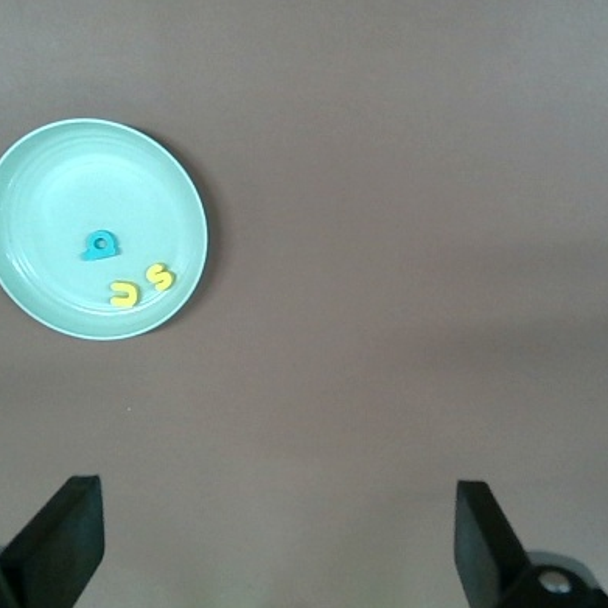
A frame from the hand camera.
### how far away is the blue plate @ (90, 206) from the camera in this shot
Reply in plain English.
In camera coordinates, the blue plate @ (90, 206) has a depth of 54.4 cm.

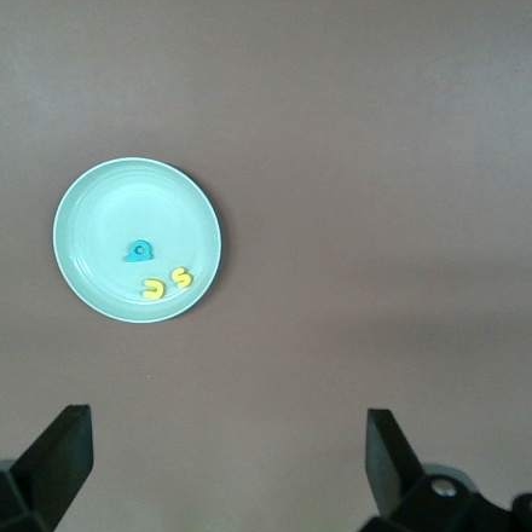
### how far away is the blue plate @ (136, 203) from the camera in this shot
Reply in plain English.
In camera coordinates, the blue plate @ (136, 203) has a depth of 56.3 cm.

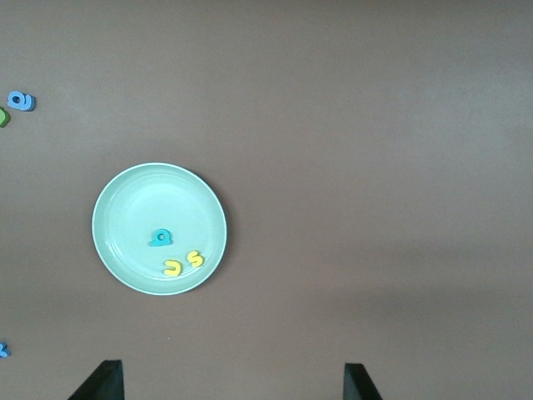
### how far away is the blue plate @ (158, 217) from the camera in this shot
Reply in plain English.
In camera coordinates, the blue plate @ (158, 217) has a depth of 57.0 cm.

